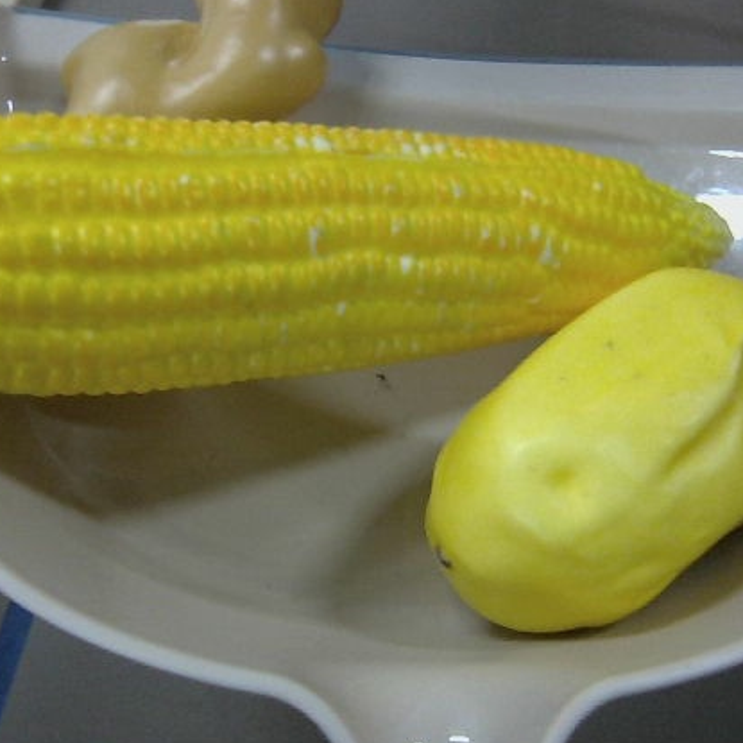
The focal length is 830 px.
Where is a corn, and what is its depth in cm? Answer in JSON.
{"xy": [77, 253], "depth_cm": 14.7}
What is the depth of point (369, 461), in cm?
21.0
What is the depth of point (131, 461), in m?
0.203
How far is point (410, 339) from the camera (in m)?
0.174
